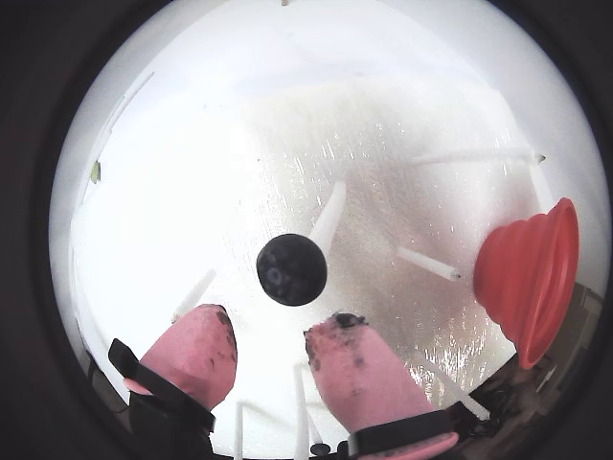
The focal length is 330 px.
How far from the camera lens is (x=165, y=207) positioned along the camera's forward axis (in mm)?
156

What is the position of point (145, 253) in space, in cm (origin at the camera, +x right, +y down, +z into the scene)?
(-6.3, 0.1, 15.5)

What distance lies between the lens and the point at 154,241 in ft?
0.509

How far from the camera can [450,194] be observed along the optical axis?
0.161 m

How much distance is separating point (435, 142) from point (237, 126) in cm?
9.6

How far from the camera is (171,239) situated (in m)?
0.156

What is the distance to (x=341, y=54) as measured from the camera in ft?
0.524

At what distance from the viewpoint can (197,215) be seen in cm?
15.7

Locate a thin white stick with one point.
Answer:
(328,214)

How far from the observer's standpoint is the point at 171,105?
0.505ft

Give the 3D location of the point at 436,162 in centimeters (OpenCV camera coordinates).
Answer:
(7.6, -4.3, 16.2)

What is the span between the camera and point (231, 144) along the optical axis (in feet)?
0.515

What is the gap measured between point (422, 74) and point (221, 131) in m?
0.101

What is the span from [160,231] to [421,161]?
13.0cm

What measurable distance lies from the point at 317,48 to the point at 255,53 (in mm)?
30
